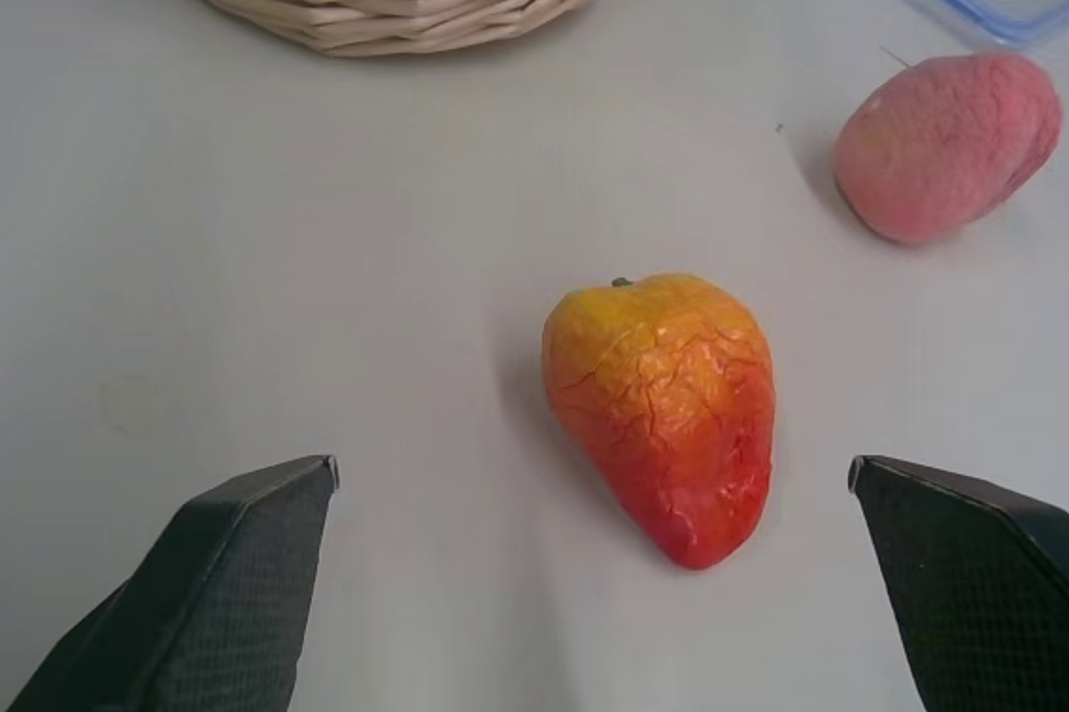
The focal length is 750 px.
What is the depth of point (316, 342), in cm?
20.8
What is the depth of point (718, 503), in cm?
17.8
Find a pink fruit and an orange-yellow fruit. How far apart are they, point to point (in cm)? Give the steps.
Pink fruit: at (954, 135), depth ≈ 24.2 cm
Orange-yellow fruit: at (656, 365), depth ≈ 16.8 cm
Offset across the image ≈ 13.9 cm
Depth offset = 24.2 − 16.8 = 7.4 cm
Straight-line distance = √(offset across the image² + depth offset²) = √(13.9² + 7.4²) = 15.7 cm
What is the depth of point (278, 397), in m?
0.198
